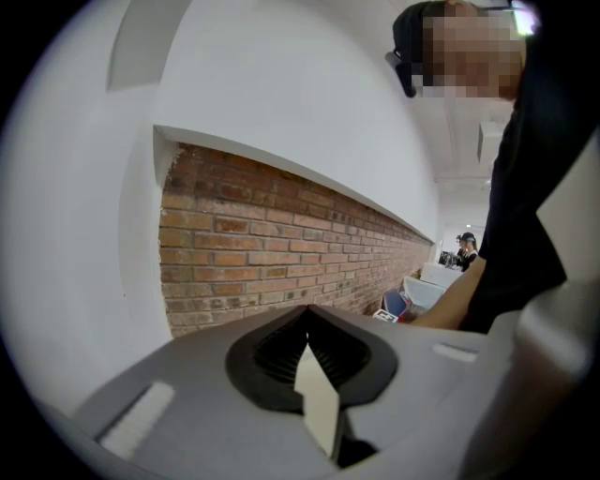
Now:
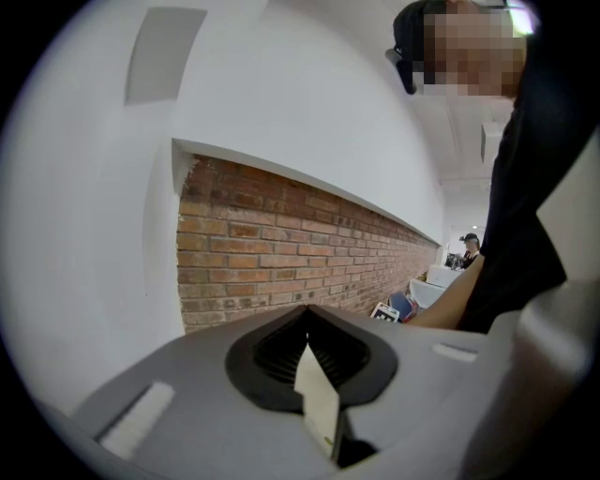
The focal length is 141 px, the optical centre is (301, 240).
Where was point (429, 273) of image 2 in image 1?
[423, 270]
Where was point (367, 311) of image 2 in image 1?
[362, 309]
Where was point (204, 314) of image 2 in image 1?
[190, 315]
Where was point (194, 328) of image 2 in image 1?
[180, 329]
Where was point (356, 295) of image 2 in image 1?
[350, 293]
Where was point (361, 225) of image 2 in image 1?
[356, 221]
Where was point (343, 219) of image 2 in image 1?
[338, 215]
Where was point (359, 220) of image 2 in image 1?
[354, 216]
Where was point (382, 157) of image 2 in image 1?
[379, 151]
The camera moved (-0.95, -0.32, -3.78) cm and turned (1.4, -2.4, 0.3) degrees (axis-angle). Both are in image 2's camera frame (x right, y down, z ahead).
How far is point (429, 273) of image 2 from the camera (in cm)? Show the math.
Match in image 1: (423, 270)
Lens distortion: too large to triangulate
Estimated depth: about 158.6 cm
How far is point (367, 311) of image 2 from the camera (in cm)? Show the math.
Match in image 1: (362, 309)
Lens distortion: too large to triangulate
Estimated depth: about 110.0 cm
